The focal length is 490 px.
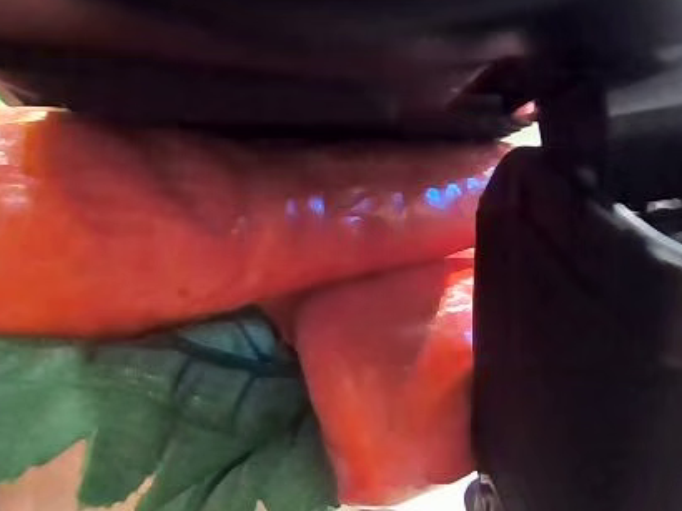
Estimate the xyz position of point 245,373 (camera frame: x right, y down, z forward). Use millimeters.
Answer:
(-17, 21, 89)

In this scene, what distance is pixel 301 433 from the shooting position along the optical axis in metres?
0.096

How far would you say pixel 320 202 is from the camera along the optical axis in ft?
0.249

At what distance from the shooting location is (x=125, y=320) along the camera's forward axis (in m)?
0.072

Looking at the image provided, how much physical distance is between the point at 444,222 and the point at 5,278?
0.064 m

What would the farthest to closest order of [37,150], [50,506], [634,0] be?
1. [50,506]
2. [37,150]
3. [634,0]

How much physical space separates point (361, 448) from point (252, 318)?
28 mm

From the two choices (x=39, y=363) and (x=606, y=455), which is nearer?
(x=606, y=455)

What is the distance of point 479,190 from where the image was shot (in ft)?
0.271

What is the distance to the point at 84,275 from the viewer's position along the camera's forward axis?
0.066 m

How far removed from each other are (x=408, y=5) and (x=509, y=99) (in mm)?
23

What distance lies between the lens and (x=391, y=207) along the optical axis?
78mm

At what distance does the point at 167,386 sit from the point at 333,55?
0.064 meters

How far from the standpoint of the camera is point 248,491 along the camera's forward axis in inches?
3.79

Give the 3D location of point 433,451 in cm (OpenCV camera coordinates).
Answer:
(1.4, 3.0, 7.6)

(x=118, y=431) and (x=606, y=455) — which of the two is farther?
(x=118, y=431)

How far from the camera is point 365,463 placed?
0.077m

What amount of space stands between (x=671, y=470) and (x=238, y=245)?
0.188 ft

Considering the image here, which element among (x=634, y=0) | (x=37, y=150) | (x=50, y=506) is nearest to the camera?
(x=634, y=0)

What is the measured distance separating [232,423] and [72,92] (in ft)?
0.201

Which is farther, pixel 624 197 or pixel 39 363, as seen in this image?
pixel 39 363

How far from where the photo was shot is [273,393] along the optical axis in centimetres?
9.2

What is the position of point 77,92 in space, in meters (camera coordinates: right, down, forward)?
(-0.033, -0.020, 0.061)
